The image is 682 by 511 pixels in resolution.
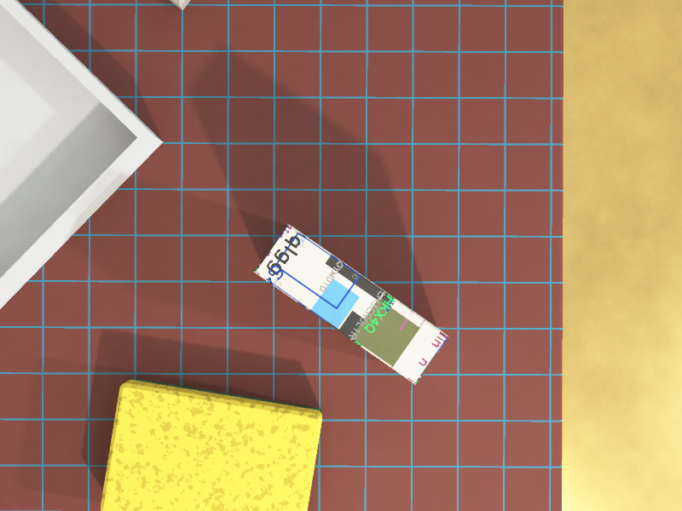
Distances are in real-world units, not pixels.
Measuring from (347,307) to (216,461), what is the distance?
114 millimetres

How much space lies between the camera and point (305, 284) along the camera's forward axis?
22.45 inches

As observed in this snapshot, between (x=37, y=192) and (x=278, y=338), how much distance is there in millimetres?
147

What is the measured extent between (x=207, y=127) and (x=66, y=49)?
8.1cm

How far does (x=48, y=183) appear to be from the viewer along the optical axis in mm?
642

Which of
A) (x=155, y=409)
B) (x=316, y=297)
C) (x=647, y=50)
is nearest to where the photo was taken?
(x=316, y=297)

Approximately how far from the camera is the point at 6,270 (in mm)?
642

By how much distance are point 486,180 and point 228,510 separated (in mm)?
215

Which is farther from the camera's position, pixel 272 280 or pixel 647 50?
pixel 647 50

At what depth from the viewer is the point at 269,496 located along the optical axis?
0.62m

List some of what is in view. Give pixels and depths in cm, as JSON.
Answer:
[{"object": "sponge", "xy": [208, 451], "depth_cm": 61.9}]

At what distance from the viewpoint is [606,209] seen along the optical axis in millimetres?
1294

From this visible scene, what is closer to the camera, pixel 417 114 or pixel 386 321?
pixel 386 321

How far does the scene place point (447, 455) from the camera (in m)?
0.65

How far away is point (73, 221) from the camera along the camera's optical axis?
62.0 cm

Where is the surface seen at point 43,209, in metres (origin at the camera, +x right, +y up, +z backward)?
(-0.155, 0.024, -0.642)

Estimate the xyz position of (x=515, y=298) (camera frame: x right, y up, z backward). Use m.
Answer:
(0.091, -0.023, -0.645)

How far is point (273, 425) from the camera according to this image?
0.62 m
